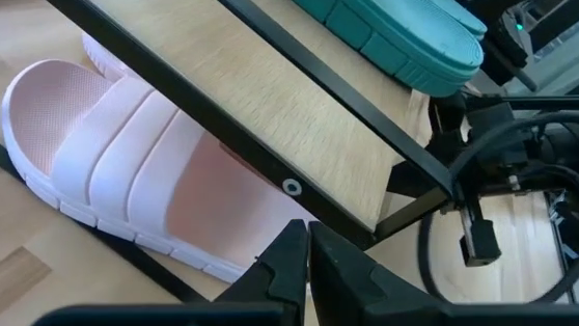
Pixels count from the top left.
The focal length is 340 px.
**Question:** in the picture how much farther away the surface at (272, 218) is than the surface at (245, 145)
Use a full sentence.
**Answer:** Relative to the surface at (245, 145), the surface at (272, 218) is further back by 0.149 metres.

**Question:** Tell me the distance from the viewpoint to the surface at (568, 156). Use a full sentence.
**Answer:** The camera is separated from the surface at (568, 156) by 0.306 metres.

**Question:** Depth ordering question: the surface at (486, 167) in front of the surface at (322, 244) relative to the camera? Answer yes or no.
**Answer:** No

